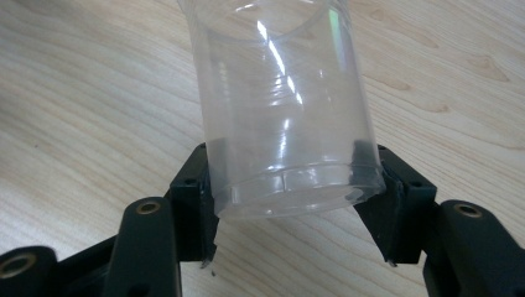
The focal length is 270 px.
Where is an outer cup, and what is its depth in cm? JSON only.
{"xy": [294, 159], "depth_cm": 6.9}
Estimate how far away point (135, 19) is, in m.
0.187
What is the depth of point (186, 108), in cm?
17.0
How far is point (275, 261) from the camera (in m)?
0.146
